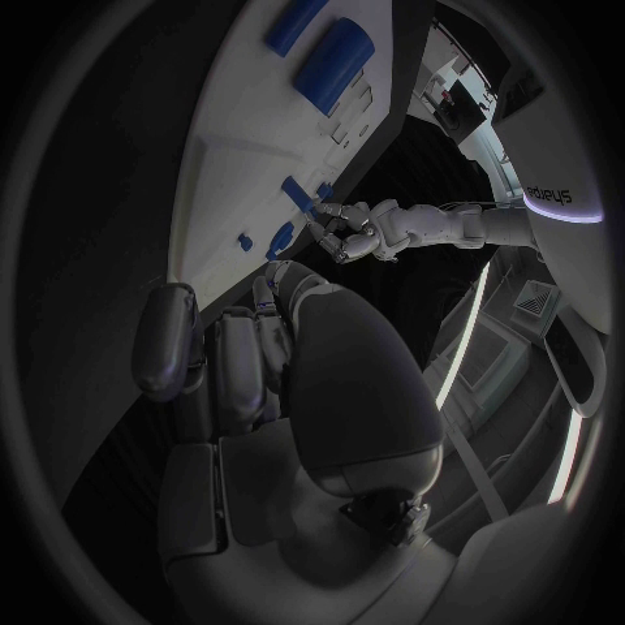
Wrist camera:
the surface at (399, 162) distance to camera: 106.3 cm
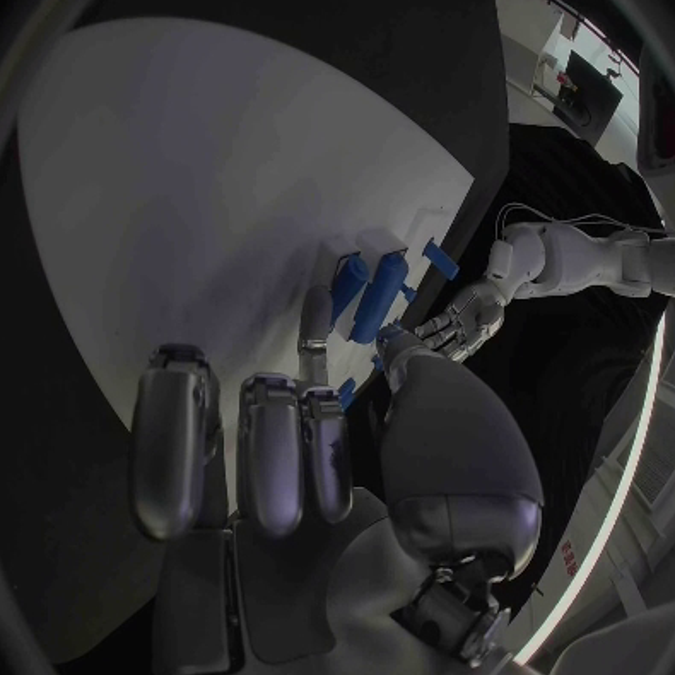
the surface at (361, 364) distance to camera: 37.3 cm
